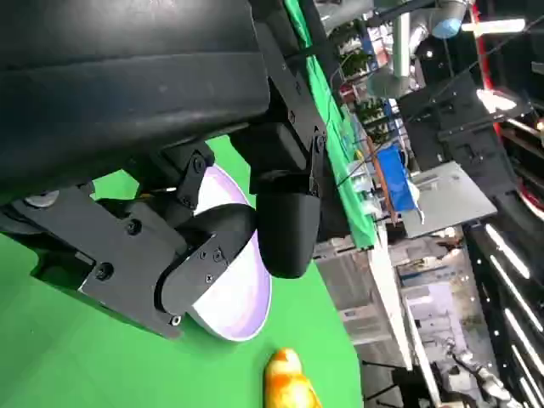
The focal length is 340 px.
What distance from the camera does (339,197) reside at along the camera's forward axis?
3.489ft

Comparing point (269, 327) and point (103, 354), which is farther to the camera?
point (269, 327)

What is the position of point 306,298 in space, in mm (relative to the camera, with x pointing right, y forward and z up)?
(52, 588, -165)

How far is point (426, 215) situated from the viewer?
1.328 meters

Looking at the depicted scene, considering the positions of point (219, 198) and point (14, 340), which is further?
point (219, 198)

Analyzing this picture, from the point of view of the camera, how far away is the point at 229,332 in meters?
0.334

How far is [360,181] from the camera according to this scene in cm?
107.1

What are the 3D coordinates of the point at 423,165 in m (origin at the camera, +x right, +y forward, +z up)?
(0.901, 2.045, 0.246)

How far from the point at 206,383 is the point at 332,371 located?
1.210 ft

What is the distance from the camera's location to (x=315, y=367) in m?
0.530

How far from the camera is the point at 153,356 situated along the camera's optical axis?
25.3cm

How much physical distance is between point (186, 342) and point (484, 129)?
212.3 centimetres

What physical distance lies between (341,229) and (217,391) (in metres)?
0.844

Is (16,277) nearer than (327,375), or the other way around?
(16,277)

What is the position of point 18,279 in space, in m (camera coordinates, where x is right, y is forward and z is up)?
(-0.144, 0.184, -0.041)

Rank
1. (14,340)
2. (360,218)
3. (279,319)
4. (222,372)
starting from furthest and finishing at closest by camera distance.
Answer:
(360,218), (279,319), (222,372), (14,340)

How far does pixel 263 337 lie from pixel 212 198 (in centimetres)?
18.2

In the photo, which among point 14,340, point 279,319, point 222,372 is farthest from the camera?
point 279,319

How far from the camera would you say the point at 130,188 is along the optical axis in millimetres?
285

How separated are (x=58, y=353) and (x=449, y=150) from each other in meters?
2.164

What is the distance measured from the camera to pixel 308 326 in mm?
555

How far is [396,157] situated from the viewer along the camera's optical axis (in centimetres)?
106.0

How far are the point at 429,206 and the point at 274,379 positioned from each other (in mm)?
1201
